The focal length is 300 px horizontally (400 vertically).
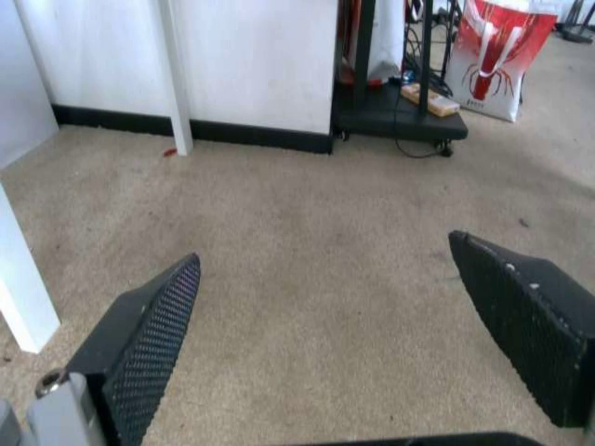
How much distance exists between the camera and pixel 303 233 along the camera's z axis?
68.0 centimetres

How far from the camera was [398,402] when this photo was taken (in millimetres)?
437

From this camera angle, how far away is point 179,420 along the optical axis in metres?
0.41

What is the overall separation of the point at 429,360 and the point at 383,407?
4.29 inches

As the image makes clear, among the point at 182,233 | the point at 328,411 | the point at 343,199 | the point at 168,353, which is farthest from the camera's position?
the point at 343,199

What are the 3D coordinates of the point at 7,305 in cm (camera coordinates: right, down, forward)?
(-42.4, 8.1, 43.2)

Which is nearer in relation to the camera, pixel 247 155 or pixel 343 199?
pixel 343 199

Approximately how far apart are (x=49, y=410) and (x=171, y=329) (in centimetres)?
3.8

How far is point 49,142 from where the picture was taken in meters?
0.90

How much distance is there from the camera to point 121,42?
2.773 ft

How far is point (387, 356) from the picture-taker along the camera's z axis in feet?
1.60

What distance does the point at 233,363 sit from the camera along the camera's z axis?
0.47 metres

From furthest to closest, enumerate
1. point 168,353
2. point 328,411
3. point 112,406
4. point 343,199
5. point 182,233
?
point 343,199
point 182,233
point 328,411
point 168,353
point 112,406

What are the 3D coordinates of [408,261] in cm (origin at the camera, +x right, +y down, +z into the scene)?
(22.9, 4.9, 63.5)

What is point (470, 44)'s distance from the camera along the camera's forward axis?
112.0 centimetres

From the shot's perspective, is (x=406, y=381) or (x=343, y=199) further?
(x=343, y=199)

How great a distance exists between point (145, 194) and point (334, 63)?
0.56 m

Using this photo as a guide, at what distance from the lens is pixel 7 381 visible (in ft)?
1.42

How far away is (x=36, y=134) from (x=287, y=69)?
2.520ft

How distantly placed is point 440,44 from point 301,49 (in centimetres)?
142.9

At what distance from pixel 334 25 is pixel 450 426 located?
2.277 feet

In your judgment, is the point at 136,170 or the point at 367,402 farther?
the point at 136,170

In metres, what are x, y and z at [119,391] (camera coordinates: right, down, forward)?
(-0.044, 0.030, 0.073)
